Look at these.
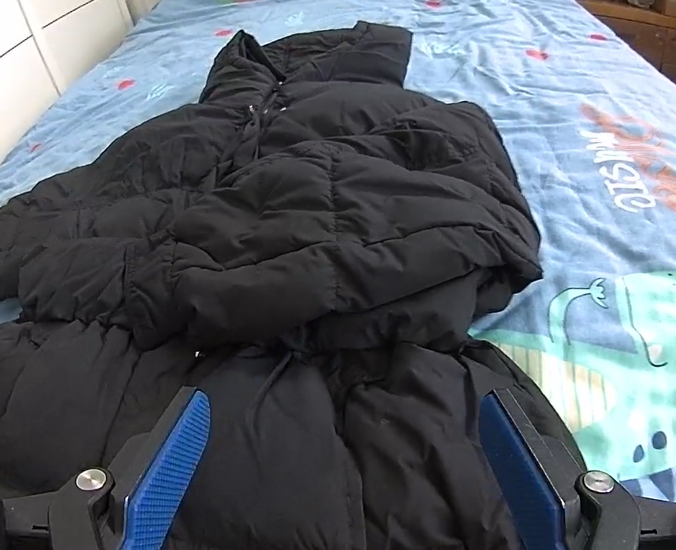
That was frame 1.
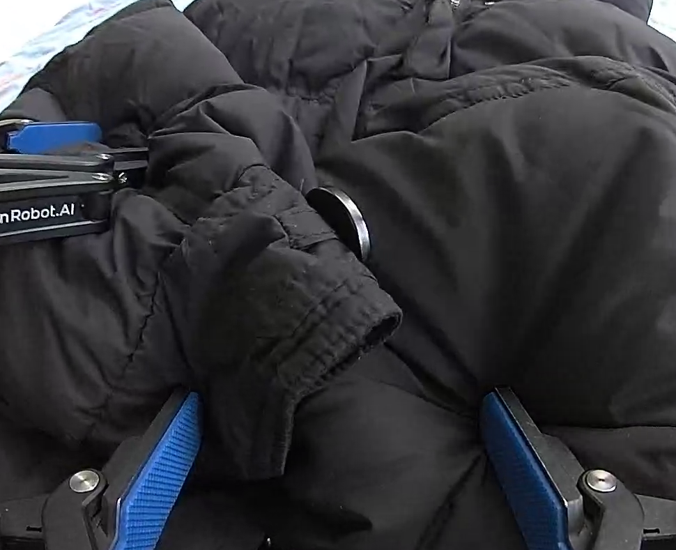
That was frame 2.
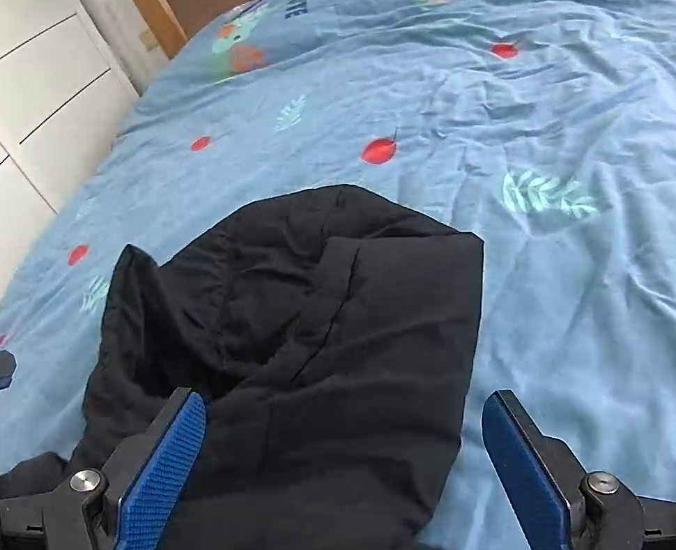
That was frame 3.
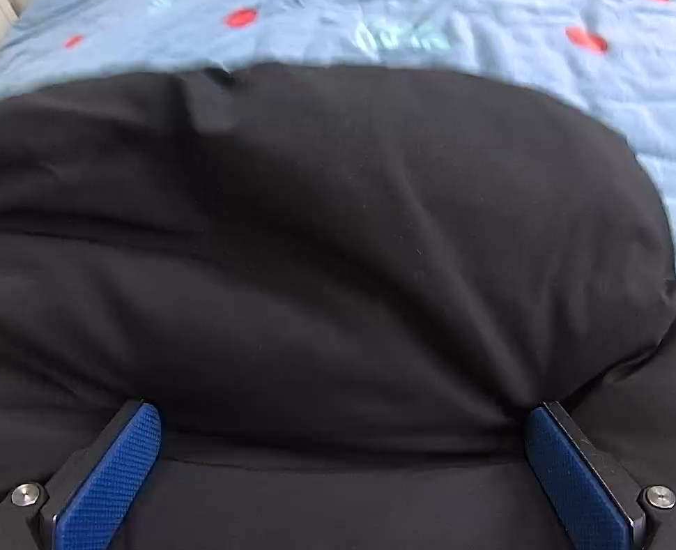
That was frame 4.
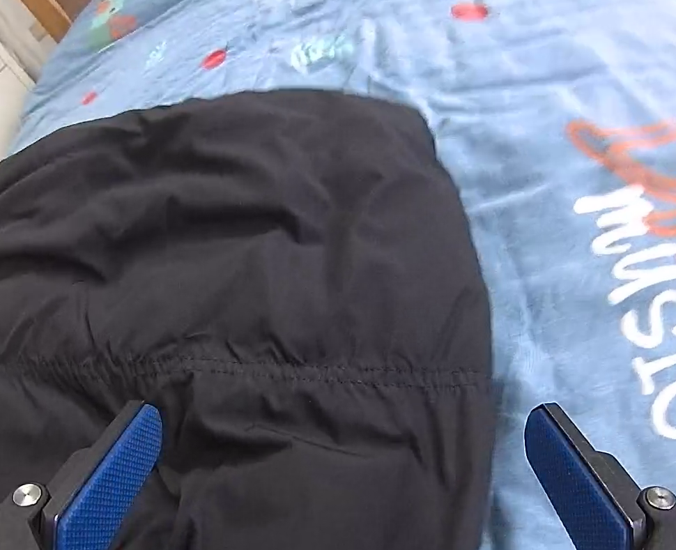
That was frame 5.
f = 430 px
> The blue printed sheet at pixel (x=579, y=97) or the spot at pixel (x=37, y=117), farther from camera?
the spot at pixel (x=37, y=117)
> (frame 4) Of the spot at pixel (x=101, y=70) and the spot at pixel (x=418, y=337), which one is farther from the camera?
the spot at pixel (x=101, y=70)
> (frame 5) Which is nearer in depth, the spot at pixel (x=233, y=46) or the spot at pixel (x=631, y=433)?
the spot at pixel (x=631, y=433)
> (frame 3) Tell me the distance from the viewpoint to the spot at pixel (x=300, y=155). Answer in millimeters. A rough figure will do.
around 522 mm
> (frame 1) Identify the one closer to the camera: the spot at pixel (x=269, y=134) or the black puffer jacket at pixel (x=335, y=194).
the black puffer jacket at pixel (x=335, y=194)
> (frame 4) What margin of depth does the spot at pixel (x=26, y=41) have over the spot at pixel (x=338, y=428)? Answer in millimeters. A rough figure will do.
around 602 mm
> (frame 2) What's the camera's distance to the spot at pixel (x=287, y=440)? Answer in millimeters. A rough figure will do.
around 96 mm
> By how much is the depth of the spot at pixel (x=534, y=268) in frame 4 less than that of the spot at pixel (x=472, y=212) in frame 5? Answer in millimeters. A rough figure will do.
143 mm
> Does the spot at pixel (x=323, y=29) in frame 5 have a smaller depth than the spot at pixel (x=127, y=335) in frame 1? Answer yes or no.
no
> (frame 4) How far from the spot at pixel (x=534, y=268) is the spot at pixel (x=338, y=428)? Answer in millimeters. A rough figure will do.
around 66 mm
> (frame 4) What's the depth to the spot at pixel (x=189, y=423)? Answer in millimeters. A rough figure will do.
around 111 mm
